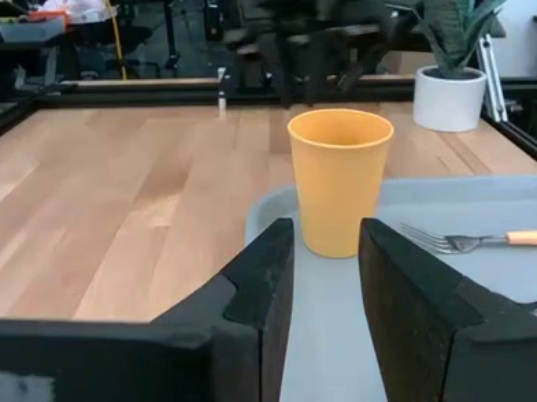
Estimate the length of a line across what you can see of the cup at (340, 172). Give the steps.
True size ~ 12.9 cm
Opposite edges: (340, 108), (340, 257)
Apparent size = 257 - 108 = 149 px
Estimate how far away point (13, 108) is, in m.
0.712
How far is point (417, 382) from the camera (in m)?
0.070
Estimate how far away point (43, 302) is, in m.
0.336
